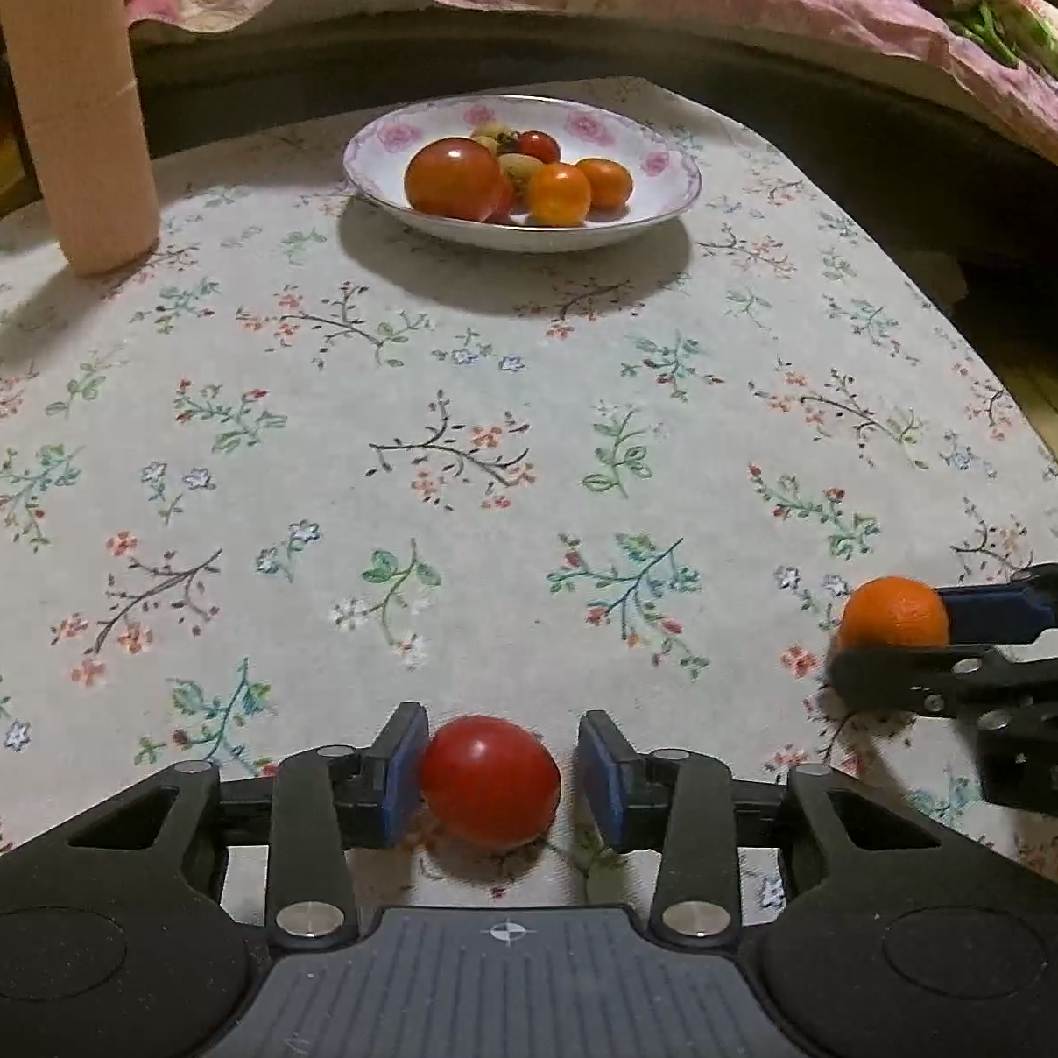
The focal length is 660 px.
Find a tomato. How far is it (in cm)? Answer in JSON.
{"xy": [491, 783], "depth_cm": 12.9}
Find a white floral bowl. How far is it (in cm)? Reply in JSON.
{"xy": [666, 178], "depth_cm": 29.2}
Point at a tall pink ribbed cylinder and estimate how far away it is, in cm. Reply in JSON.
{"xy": [107, 222], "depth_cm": 23.8}
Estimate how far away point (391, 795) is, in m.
0.103
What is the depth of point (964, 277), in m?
0.714
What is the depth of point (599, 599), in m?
0.190
